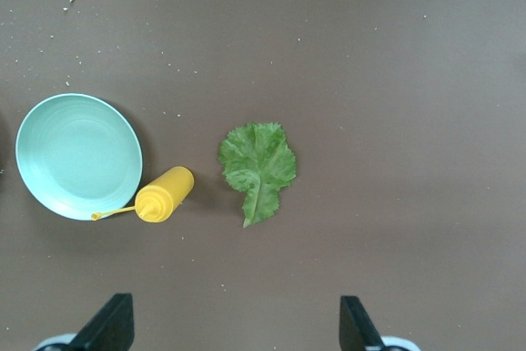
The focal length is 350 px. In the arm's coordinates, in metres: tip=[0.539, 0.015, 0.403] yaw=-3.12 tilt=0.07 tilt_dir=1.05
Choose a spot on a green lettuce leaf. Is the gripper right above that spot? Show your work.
Green lettuce leaf: at (257, 167)
Where the gripper would land: (263, 170)
Gap right in the picture: about -0.008 m
Gap up in the picture: about 0.005 m
Picture right, in the arm's axes = (cos(yaw), sin(yaw)) = (cos(-3.12), sin(-3.12)) = (-1.000, -0.022)
Picture up, in the arm's axes = (-sin(yaw), cos(yaw)) = (0.022, -1.000)
Move = gap right * picture right + gap up * picture up = -0.008 * (-1.000, -0.022) + 0.005 * (0.022, -1.000) = (0.008, -0.005) m
Goal = tip + move = (0.539, 0.015) + (0.008, -0.005) = (0.547, 0.010) m
Distance to move = sqrt(0.008^2 + (-0.005)^2) = 0.009 m
Lined up (within 0.02 m)? 0.009 < 0.02, so yes
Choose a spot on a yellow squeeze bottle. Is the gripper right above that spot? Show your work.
Yellow squeeze bottle: at (163, 194)
Where the gripper would land: (263, 170)
Gap right in the picture: about -0.117 m
Gap up in the picture: about -0.007 m
Picture right, in the arm's axes = (cos(yaw), sin(yaw)) = (cos(-3.12), sin(-3.12)) = (-1.000, -0.022)
Picture up, in the arm's axes = (-sin(yaw), cos(yaw)) = (0.022, -1.000)
Move = gap right * picture right + gap up * picture up = -0.117 * (-1.000, -0.022) + (-0.007) * (0.022, -1.000) = (0.117, 0.010) m
Goal = tip + move = (0.539, 0.015) + (0.117, 0.010) = (0.656, 0.025) m
Distance to move = sqrt(0.117^2 + 0.010^2) = 0.117 m
Lined up (within 0.02 m)? 0.117 >= 0.02, so no
